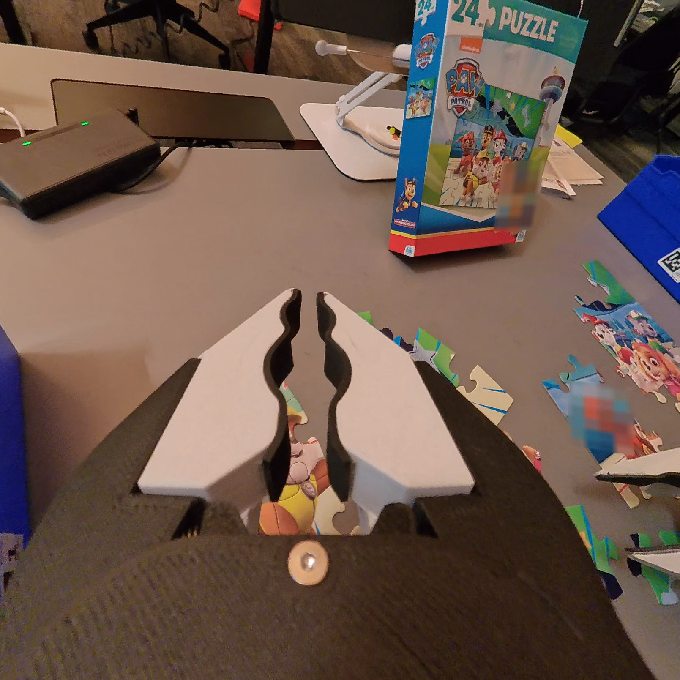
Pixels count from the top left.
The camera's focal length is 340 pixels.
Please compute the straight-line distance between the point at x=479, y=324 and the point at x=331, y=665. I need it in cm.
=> 36.3 cm.
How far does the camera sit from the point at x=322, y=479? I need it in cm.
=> 23.6 cm.
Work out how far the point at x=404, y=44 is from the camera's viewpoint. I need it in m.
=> 0.308 m.
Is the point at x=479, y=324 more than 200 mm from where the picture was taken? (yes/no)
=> Yes.
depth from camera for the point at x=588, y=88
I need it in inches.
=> 76.6 in.
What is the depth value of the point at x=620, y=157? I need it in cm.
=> 303.8 cm.
